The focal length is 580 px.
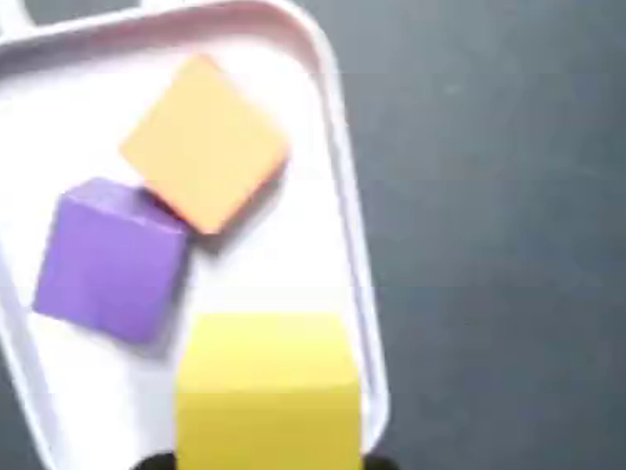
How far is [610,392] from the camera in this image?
152mm

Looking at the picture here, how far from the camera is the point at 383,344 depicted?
5.67 inches

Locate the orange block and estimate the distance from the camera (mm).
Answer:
[207, 145], 115 mm

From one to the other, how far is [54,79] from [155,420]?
88mm

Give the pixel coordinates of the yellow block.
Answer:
(270, 427)

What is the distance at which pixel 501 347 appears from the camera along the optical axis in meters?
0.15

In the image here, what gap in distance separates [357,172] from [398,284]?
0.095ft

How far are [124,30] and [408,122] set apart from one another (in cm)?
6.6

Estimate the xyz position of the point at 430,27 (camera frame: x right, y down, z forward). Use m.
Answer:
(0.025, -0.045, 0.127)

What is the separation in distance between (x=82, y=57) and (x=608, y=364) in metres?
0.15

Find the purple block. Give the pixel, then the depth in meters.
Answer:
(109,257), 0.114 meters

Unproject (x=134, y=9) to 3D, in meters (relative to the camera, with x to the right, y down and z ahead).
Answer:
(-0.040, -0.050, 0.127)

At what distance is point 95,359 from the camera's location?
5.64 inches

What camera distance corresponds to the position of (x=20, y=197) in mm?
134

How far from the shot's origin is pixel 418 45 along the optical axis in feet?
0.42

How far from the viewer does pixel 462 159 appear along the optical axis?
5.30 inches

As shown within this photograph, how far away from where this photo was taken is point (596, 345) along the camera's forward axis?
148 mm
